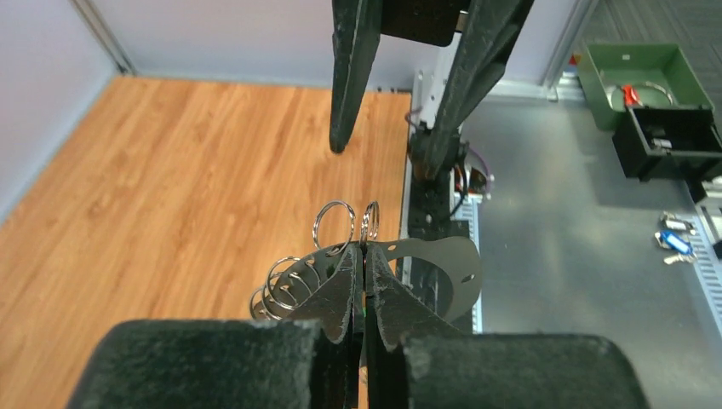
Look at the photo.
pixel of the green box = (638,77)
